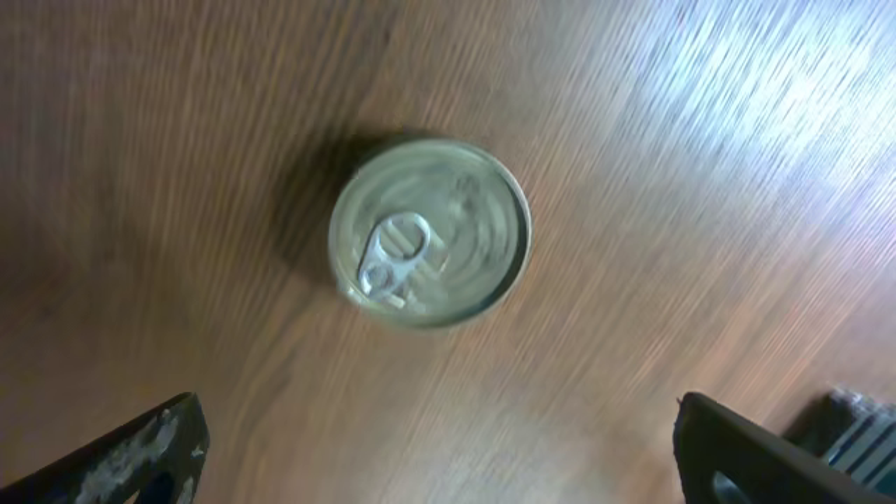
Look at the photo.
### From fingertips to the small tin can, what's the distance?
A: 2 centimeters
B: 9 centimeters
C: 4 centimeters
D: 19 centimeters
B: 9 centimeters

